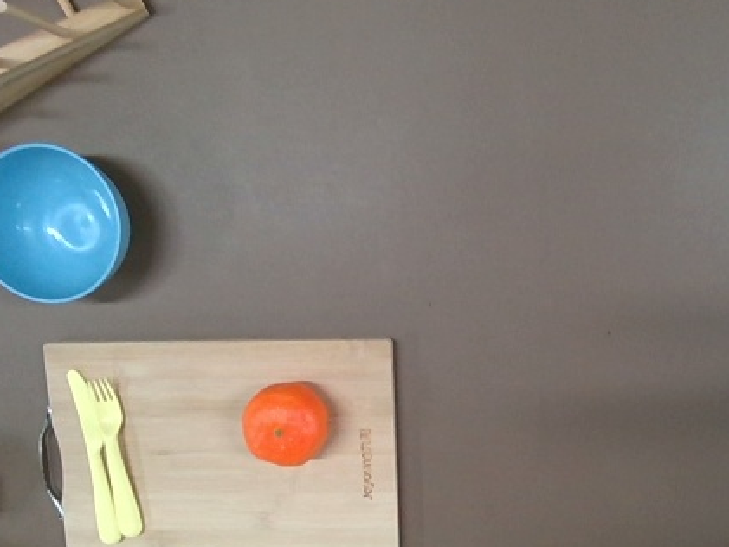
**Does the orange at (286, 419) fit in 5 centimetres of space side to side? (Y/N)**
N

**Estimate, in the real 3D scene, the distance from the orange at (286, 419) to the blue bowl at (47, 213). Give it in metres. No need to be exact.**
0.29 metres

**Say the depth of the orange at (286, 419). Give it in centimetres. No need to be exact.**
57 centimetres

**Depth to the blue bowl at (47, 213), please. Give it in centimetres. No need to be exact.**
60 centimetres

